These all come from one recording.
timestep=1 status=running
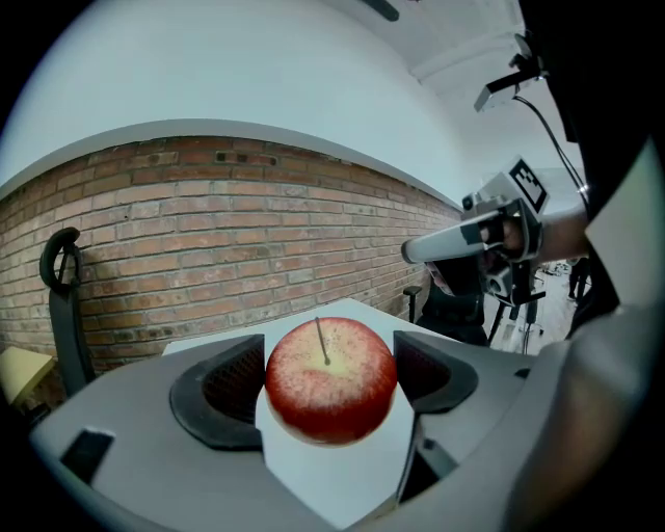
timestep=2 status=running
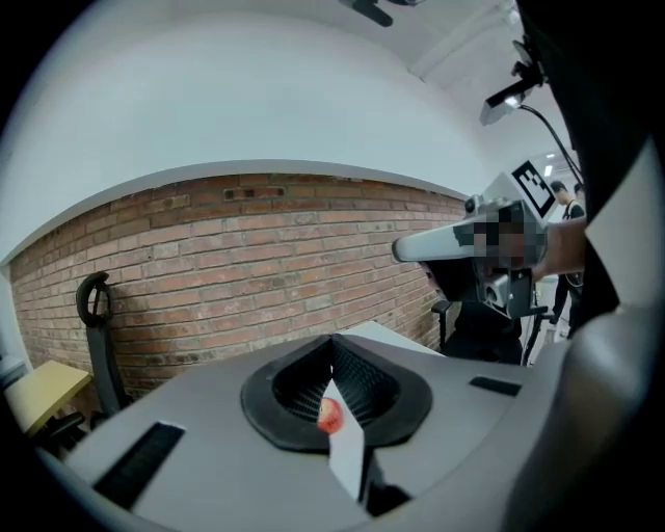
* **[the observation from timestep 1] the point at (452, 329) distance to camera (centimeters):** 93.5
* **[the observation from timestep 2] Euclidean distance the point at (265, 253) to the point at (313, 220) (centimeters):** 21.7
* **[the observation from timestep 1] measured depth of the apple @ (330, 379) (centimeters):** 7.3
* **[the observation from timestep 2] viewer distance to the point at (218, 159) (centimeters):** 33.2
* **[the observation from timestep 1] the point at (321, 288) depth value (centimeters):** 68.8
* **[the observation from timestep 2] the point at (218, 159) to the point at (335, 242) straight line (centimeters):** 49.0
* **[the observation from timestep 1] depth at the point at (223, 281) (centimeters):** 45.4
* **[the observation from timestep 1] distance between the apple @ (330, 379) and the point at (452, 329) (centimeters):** 128.5
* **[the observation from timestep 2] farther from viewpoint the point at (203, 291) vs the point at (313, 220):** point at (313, 220)
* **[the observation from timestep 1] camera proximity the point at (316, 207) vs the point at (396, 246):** point at (316, 207)
